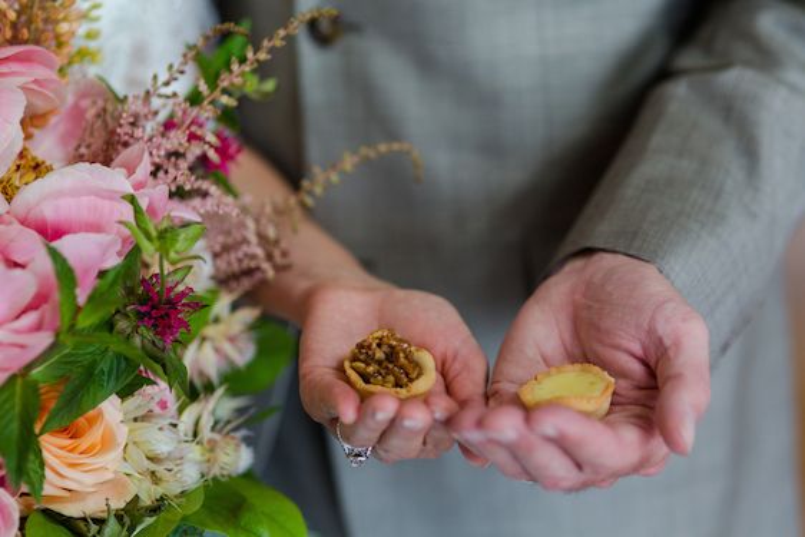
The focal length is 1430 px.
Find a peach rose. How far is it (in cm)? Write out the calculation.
Location: (85, 460)
Endpoints: (58, 388), (86, 514)
Size in pixels = √((86 − 58)² + (514 − 388)²) = 129 px
Physical size ≈ 5.6 cm
Depth = focal length × physical size ÷ size in pixels = 1430 × 5.6 ÷ 129 = 62.1 cm
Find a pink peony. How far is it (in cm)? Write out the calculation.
Location: (90, 198)
Endpoints: (10, 214), (166, 186)
Size in pixels = √((166 − 10)² + (214 − 186)²) = 158 px
Physical size ≈ 6.6 cm
Depth = focal length × physical size ÷ size in pixels = 1430 × 6.6 ÷ 158 = 59.7 cm
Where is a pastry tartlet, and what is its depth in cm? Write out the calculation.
Location: (570, 388)
Endpoints: (520, 388), (613, 390)
Size in pixels = √((613 − 520)² + (390 − 388)²) = 93 px
Physical size ≈ 4.5 cm
Depth = focal length × physical size ÷ size in pixels = 1430 × 4.5 ÷ 93 = 69.2 cm
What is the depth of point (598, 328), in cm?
73.3
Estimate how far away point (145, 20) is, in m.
0.904
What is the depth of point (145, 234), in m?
0.603
